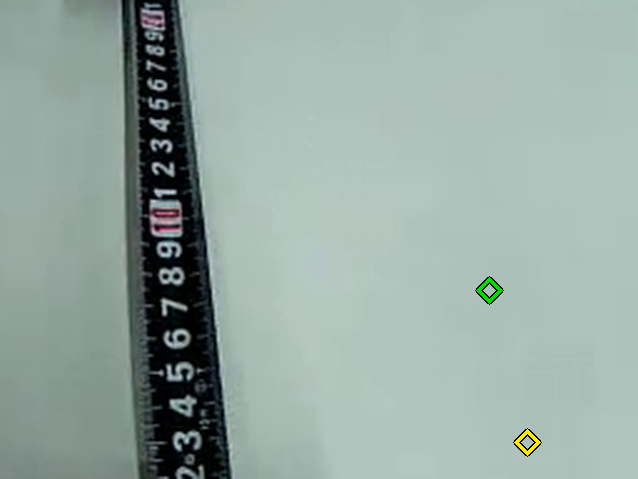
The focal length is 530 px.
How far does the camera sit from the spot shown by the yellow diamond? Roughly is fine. 0.16 meters
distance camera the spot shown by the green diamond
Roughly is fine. 0.19 meters
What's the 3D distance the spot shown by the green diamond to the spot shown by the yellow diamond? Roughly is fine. 0.06 meters
